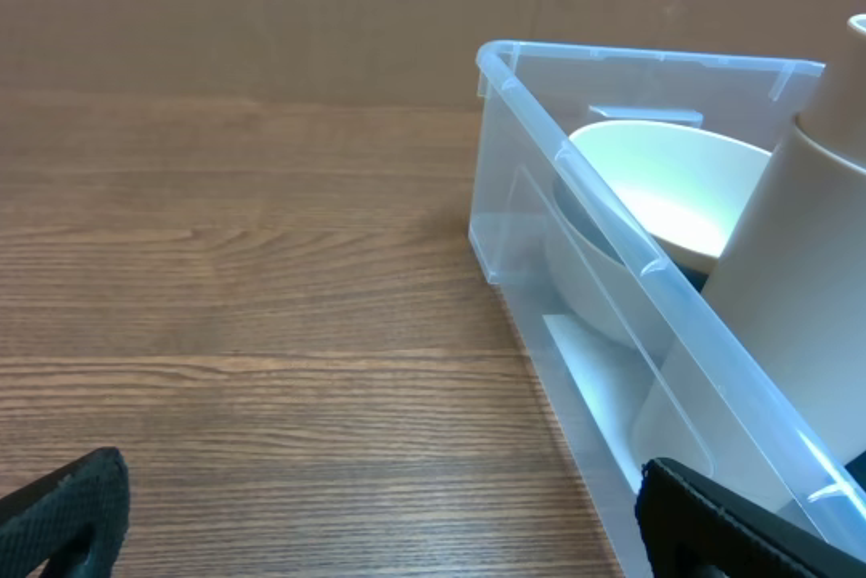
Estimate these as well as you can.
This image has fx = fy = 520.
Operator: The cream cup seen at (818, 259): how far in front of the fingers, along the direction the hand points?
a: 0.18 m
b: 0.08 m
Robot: b: 0.08 m
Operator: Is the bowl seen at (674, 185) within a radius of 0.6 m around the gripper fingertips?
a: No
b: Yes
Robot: b: Yes
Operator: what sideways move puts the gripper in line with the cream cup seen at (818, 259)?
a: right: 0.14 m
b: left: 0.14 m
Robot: a: right: 0.14 m
